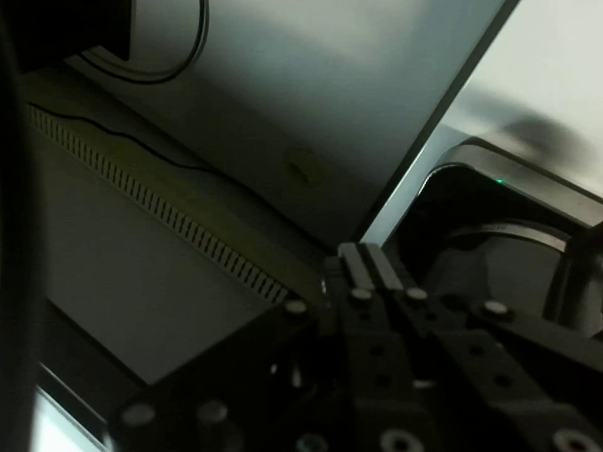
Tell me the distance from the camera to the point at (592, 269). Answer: approximately 285 mm
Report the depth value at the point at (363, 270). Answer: approximately 151 mm
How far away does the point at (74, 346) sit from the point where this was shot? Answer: approximately 586 mm
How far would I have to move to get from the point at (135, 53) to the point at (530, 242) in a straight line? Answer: approximately 691 mm
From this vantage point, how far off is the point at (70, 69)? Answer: approximately 853 mm
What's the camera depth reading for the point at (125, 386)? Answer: approximately 562 mm
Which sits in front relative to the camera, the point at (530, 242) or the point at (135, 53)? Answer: the point at (530, 242)
